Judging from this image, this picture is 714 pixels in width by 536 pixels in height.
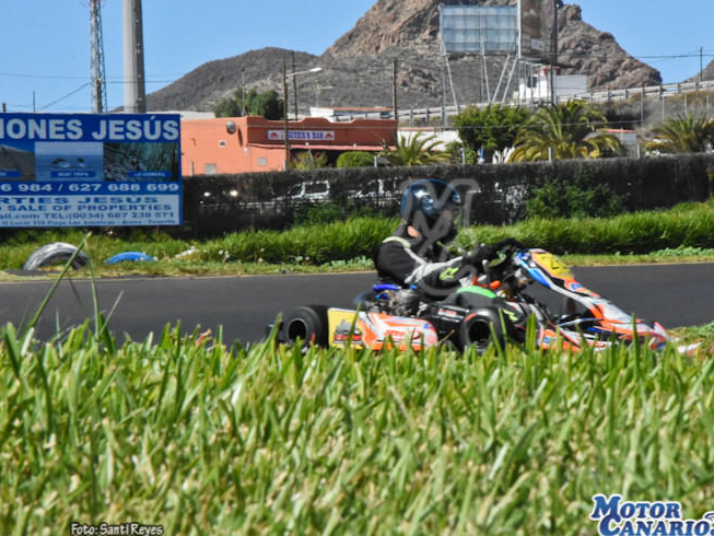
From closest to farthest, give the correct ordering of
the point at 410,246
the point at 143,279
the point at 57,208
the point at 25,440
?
1. the point at 25,440
2. the point at 410,246
3. the point at 143,279
4. the point at 57,208

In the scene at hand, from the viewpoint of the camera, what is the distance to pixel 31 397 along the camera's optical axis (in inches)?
111

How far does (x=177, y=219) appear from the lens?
907 inches

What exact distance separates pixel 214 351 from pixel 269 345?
0.20 metres

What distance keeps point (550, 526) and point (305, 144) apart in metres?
67.7

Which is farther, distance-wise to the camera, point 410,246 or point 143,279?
point 143,279

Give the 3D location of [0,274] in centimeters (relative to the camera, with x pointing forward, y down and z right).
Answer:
(1768, 11, -642)

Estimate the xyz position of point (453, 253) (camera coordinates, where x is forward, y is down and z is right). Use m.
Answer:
(8.50, -0.13, 0.84)

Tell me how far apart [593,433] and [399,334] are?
453cm

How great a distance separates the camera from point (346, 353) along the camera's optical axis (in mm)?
3425

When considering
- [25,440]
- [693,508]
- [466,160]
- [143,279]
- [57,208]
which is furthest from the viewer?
[466,160]

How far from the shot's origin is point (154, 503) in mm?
2214

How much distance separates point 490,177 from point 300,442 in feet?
75.7

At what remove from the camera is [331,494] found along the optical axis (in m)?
2.19

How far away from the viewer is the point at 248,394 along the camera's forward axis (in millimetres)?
2856

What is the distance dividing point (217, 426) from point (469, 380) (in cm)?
89

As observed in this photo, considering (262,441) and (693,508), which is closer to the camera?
(693,508)

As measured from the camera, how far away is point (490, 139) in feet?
242

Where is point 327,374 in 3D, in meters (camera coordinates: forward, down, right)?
(3.10, 0.34, -0.09)

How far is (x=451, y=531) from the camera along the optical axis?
2052 millimetres

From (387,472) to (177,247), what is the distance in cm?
1997

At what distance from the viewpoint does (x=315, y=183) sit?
952 inches
